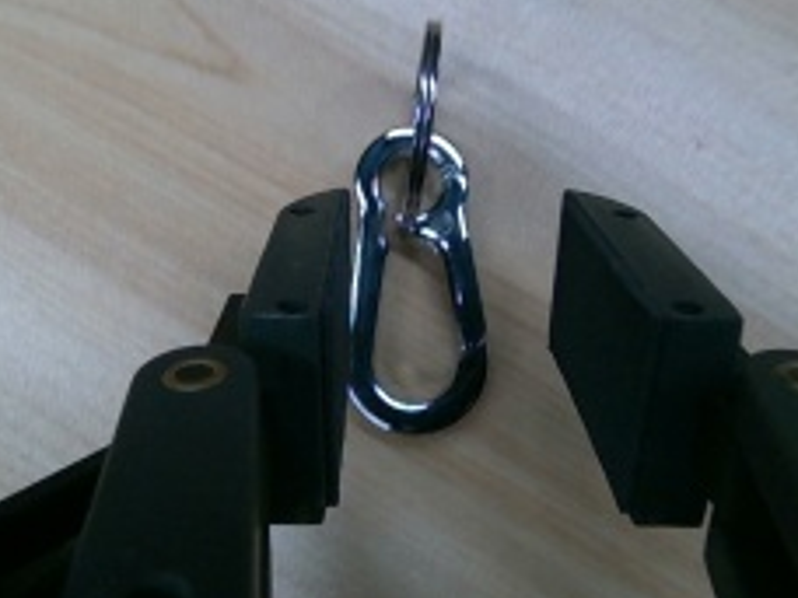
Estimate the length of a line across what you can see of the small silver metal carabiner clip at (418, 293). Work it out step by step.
Physical span ≈ 5.6 cm
Opposite edges: (418, 89), (418, 431)
Span in the image = 431 - 89 = 342 px
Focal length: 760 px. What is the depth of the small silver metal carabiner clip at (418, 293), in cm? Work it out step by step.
Depth = focal length · physical span / span in the image = 760 · 5.6 / 342 = 12.4 cm
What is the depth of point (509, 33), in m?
0.132
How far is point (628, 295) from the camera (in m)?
0.077
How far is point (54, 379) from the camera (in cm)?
12.6
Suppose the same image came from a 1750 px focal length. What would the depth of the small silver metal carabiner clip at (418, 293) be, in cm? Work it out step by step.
Depth = focal length · physical span / span in the image = 1750 · 5.6 / 342 = 28.7 cm
